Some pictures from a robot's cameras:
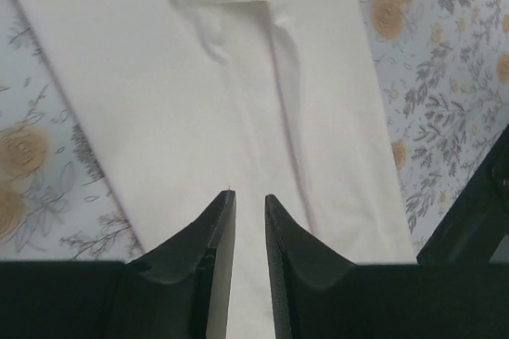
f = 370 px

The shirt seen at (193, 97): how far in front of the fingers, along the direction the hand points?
12.3cm

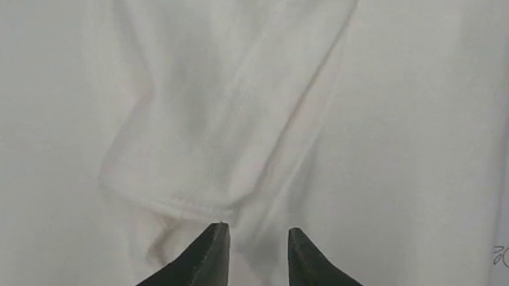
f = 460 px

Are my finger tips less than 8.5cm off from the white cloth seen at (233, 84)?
yep

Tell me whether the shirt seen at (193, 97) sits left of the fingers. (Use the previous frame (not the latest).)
yep

